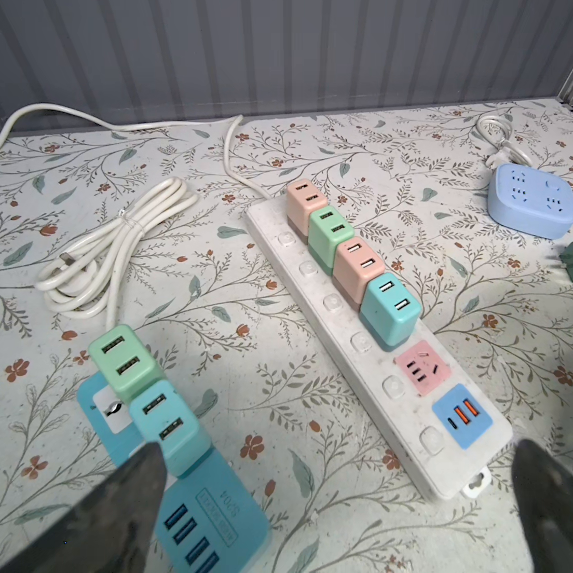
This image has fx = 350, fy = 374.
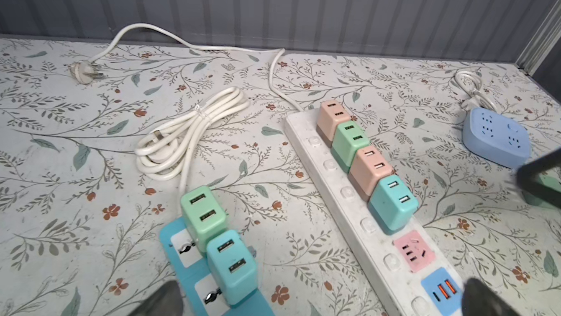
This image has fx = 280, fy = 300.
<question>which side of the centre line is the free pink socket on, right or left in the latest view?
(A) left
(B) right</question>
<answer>(B) right</answer>
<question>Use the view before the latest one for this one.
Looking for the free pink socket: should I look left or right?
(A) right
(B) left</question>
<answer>(A) right</answer>
